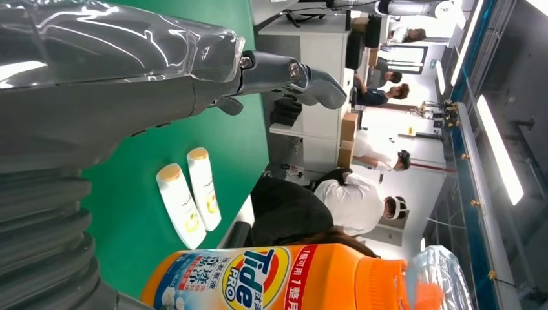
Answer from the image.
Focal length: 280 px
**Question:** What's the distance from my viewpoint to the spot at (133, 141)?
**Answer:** roughly 0.389 m

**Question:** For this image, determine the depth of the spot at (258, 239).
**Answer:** roughly 0.869 m

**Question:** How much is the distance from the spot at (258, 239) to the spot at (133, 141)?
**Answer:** roughly 0.579 m

